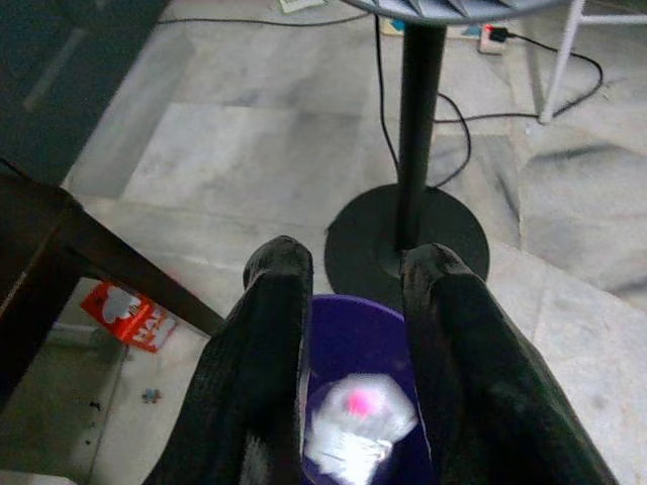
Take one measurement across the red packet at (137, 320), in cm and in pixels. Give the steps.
Real size ≈ 14.6 cm
Opposite edges: (92, 291), (165, 339)
Apparent size = sqrt((165 - 92)^2 + (339 - 291)^2) = 87 px
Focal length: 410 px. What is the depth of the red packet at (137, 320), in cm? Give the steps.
Distance = focal length * real size / apparent size = 410 * 14.6 / 87 = 68.8 cm
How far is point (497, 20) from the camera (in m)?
0.199
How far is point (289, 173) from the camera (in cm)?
87.0
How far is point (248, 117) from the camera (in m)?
0.947
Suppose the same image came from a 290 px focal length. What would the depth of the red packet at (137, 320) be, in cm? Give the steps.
Distance = focal length * real size / apparent size = 290 * 14.6 / 87 = 48.7 cm
